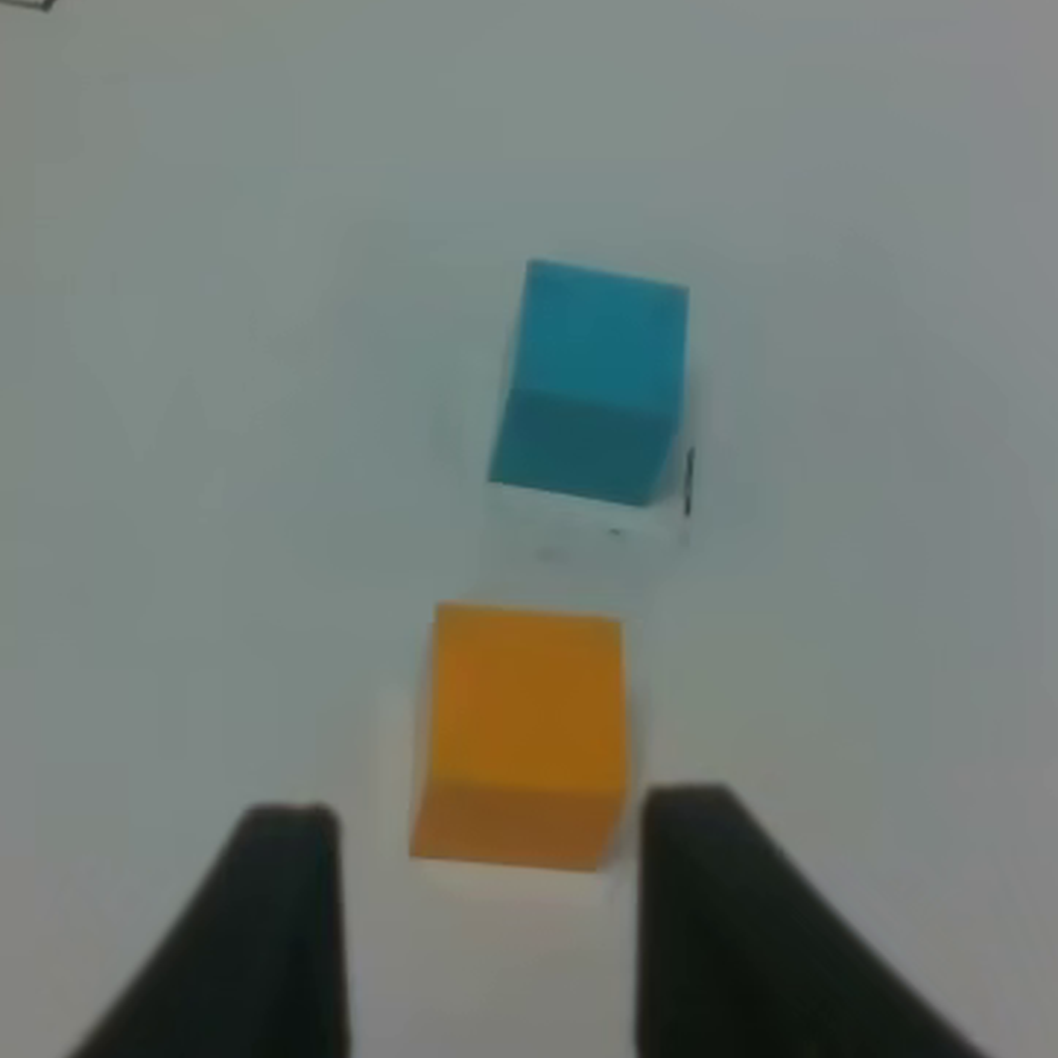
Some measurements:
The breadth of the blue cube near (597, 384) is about 4.1 centimetres.
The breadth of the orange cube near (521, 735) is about 4.0 centimetres.
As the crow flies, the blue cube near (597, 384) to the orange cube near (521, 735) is 9.6 centimetres.
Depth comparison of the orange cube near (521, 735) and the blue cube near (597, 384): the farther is the blue cube.
